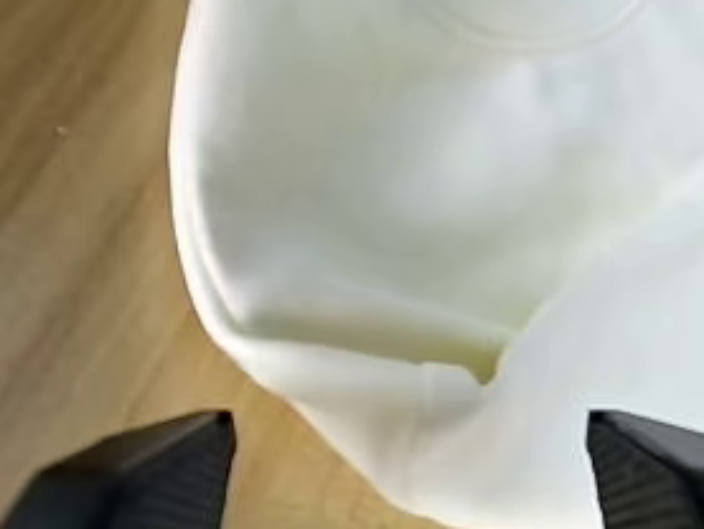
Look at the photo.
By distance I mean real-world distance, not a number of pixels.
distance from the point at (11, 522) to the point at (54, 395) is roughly 7.0 cm
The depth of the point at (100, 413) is 13.4 cm.
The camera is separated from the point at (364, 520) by 14.5 cm.
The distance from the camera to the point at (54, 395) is 13.1 cm.
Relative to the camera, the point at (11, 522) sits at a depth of 6.4 cm.
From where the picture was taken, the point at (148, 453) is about 7.7 cm away.
